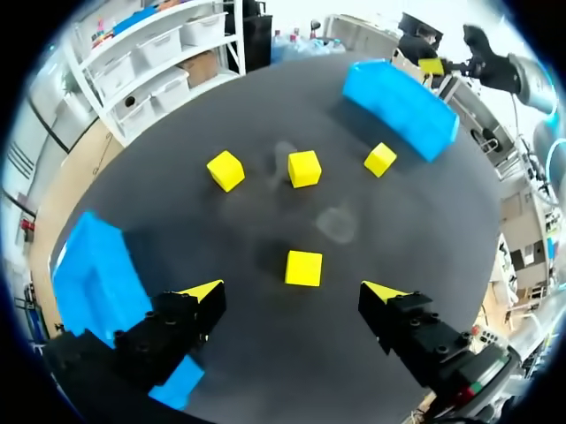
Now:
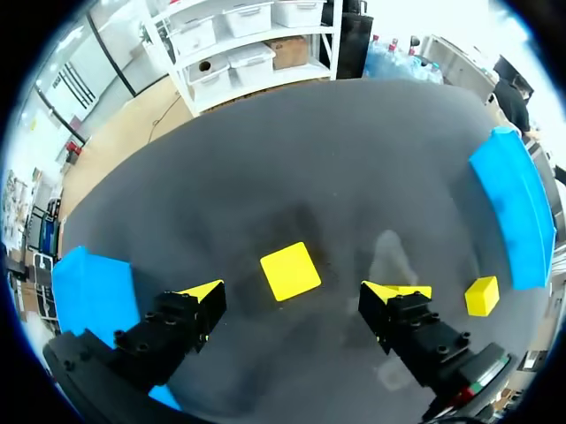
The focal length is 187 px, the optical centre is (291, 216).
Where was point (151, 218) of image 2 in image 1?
[134, 193]
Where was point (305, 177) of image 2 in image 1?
[226, 133]
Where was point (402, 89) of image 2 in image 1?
[286, 68]
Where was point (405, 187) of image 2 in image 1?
[290, 120]
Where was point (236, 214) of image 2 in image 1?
[191, 164]
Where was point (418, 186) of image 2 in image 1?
[300, 117]
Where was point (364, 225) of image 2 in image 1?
[267, 144]
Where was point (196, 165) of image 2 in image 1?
[159, 151]
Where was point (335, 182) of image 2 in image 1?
[244, 130]
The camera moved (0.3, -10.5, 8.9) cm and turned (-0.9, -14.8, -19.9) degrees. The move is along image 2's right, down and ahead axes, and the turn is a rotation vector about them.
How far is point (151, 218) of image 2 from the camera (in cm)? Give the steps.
Same point in image 1: (134, 193)
Lens distortion: too large to triangulate
Depth ≈ 15.7 cm
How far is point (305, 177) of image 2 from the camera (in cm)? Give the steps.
Same point in image 1: (226, 133)
Lens distortion: too large to triangulate
Depth ≈ 16.4 cm
